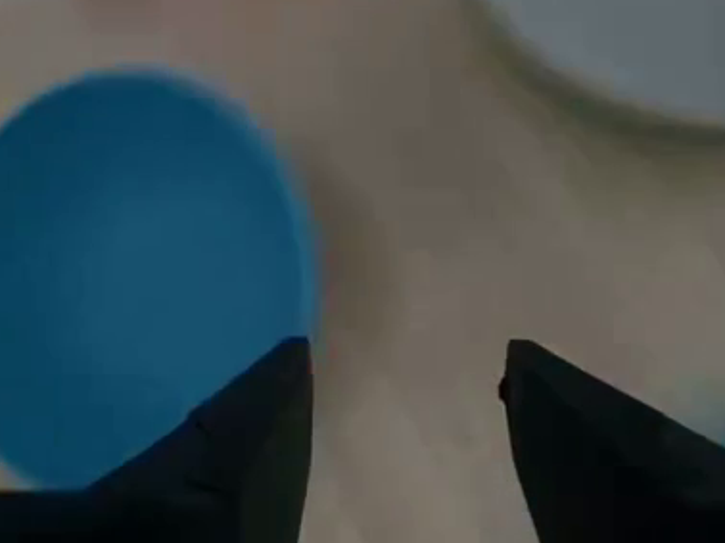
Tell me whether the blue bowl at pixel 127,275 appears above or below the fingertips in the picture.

above

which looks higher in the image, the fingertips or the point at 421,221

the point at 421,221

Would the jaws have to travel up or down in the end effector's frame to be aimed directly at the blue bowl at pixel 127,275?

down

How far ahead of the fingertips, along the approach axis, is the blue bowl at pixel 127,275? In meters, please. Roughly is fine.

0.17

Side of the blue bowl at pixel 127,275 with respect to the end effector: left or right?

left

